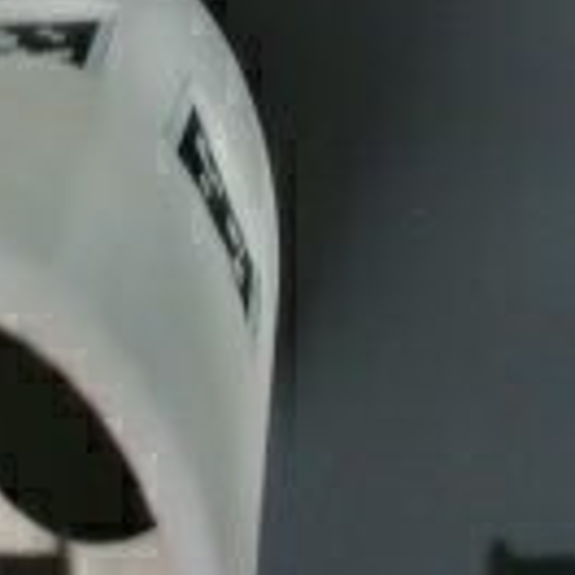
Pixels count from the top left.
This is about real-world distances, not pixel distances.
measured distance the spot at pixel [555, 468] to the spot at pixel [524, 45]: 6 cm
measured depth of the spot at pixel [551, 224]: 17 cm
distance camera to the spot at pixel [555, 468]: 18 cm
